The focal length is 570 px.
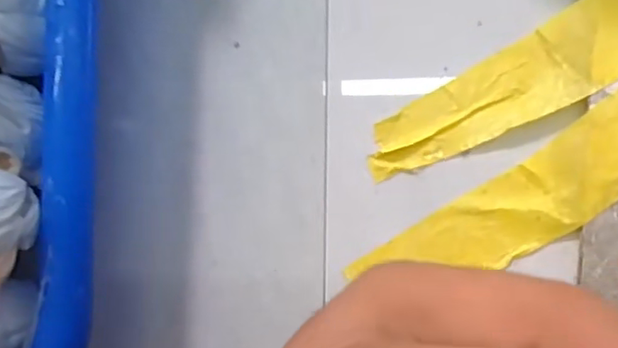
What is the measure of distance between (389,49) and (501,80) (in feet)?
0.092

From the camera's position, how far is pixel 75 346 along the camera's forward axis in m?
0.123

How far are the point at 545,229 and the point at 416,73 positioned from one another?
0.158 ft

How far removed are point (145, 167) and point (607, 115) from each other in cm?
10.8

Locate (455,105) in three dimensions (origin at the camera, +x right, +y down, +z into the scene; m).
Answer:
(0.035, -0.016, 0.137)

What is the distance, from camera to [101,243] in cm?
12.8

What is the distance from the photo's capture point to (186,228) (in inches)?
5.77

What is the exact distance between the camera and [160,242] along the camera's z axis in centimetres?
14.2

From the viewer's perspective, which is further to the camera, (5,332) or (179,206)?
(179,206)

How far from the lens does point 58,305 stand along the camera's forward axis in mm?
122

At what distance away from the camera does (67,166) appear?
124 millimetres

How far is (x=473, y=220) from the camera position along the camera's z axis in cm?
13.4

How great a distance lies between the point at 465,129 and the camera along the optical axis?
0.136 m

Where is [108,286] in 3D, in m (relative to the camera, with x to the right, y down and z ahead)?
(-0.045, 0.026, 0.129)

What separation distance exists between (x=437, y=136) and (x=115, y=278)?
0.083 meters

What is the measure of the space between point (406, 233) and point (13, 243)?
8.6 centimetres

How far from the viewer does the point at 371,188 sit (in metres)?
0.141

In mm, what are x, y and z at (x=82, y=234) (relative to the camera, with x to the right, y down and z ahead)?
(-49, 13, 125)

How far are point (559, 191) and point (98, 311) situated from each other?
0.354 ft
